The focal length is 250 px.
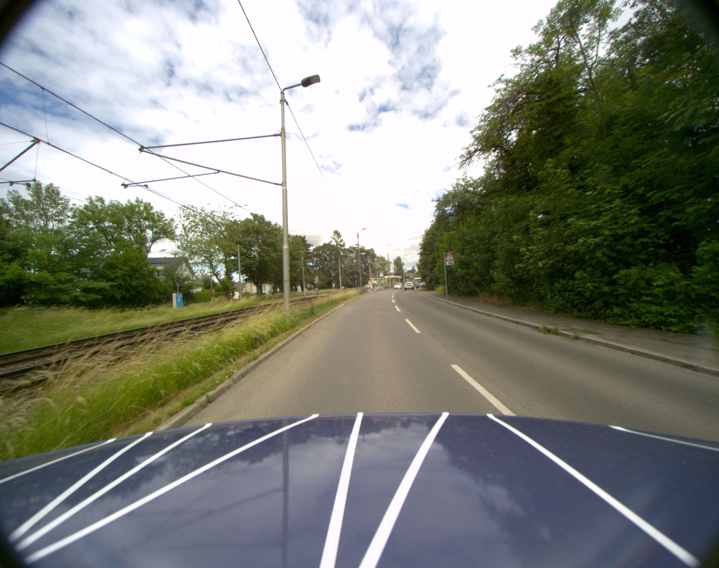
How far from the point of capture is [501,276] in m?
11.6

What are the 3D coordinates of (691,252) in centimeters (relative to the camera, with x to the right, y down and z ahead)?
(796, -83, 608)

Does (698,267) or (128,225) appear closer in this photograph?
(698,267)

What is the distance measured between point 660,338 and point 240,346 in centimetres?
961

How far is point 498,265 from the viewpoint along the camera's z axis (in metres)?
12.7

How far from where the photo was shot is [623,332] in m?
6.61

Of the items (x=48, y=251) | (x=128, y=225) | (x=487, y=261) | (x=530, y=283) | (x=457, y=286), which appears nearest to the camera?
(x=530, y=283)

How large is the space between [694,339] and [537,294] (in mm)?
5491

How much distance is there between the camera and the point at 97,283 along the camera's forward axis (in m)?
27.0

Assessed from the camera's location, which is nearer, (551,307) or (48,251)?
(551,307)

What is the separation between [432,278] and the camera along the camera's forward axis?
34.7m

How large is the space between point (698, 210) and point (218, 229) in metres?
32.9

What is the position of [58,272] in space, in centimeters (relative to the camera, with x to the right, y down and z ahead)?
(-3046, -145, 2548)

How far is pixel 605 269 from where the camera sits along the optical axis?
711cm

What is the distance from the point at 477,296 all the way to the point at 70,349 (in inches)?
820

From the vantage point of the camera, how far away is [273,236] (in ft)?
126

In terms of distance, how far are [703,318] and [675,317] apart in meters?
0.40

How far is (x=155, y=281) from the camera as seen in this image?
33.0 m

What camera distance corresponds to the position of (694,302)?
5.38 m

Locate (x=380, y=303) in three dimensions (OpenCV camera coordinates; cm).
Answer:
(148, 129, 1903)

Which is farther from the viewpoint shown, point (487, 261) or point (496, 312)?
point (487, 261)

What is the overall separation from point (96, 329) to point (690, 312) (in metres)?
22.2

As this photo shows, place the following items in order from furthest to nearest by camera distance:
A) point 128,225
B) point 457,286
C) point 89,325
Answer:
point 128,225 > point 457,286 > point 89,325
